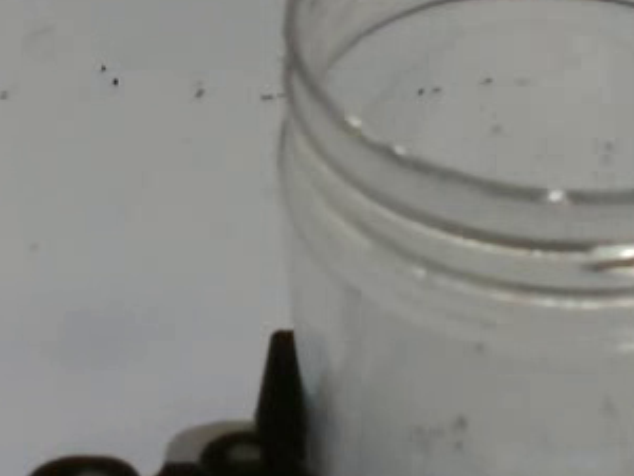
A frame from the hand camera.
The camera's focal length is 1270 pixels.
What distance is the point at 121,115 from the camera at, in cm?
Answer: Its depth is about 43.4 cm.
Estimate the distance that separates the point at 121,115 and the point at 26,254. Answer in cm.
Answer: They're about 7.2 cm apart.
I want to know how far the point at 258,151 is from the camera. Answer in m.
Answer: Depth: 0.416 m.
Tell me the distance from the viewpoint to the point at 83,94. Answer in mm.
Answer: 445 mm from the camera.
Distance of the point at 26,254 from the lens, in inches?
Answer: Maybe 15.1 in.
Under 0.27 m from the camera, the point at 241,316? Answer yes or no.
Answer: no
